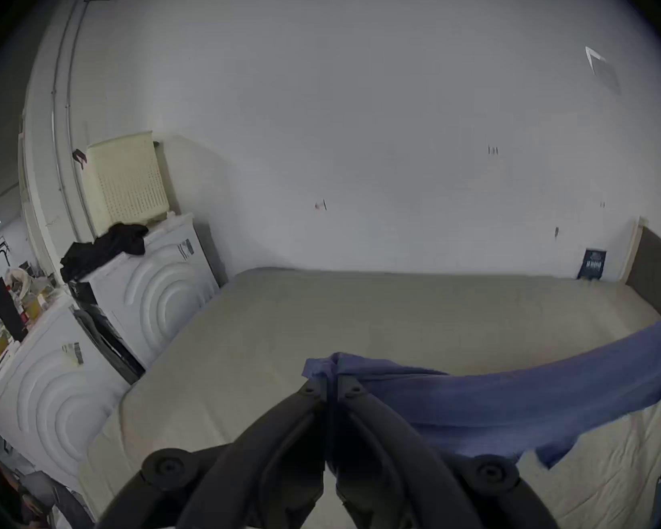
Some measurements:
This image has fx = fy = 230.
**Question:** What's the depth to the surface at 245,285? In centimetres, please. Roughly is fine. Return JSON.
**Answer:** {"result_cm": 92}

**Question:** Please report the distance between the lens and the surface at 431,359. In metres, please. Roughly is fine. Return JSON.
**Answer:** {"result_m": 0.48}

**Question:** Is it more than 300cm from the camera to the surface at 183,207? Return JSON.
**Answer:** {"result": false}

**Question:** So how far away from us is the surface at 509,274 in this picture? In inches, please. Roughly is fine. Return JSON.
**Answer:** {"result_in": 30}

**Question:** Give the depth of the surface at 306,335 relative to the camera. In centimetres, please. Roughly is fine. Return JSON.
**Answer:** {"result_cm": 62}

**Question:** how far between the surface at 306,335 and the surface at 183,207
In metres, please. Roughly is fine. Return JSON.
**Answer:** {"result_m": 1.01}

